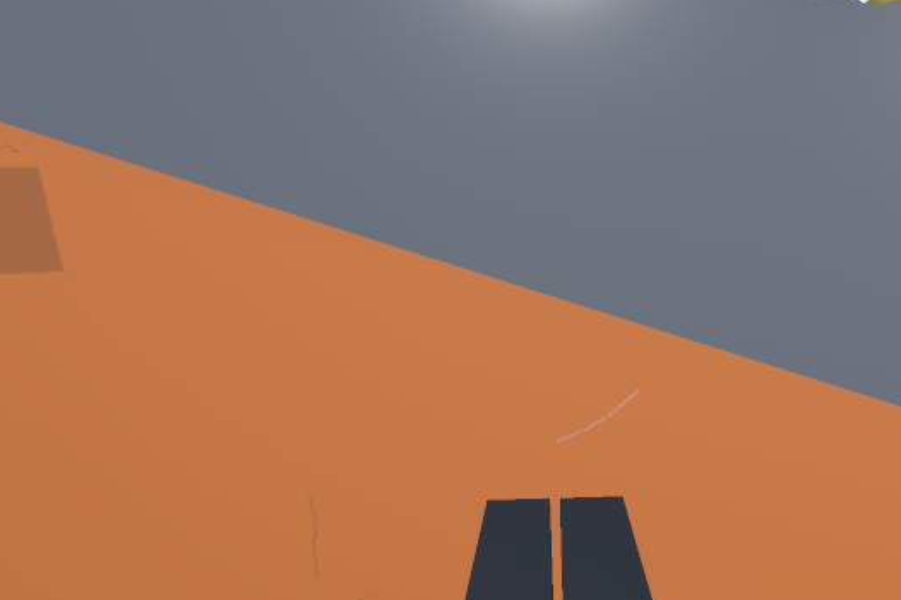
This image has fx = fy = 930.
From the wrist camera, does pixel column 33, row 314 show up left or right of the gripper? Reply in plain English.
Easy: left.
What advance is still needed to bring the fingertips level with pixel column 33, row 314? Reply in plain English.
Around 4.8 inches to go.
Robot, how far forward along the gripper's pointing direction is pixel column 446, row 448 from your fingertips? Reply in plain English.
Looks like 4.8 inches.
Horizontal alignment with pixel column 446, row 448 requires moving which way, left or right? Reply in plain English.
My answer: left.
